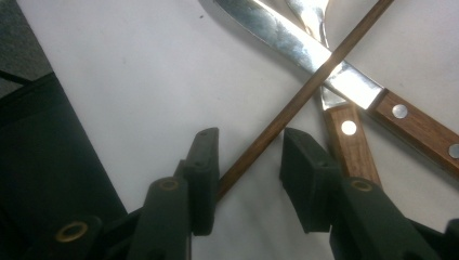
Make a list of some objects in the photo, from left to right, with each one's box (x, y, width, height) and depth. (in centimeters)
1. knife with wooden handle: [215, 0, 244, 180], 9.8 cm
2. brown wooden stick: [218, 0, 175, 200], 11.1 cm
3. knife with wooden handle: [286, 0, 95, 186], 10.0 cm

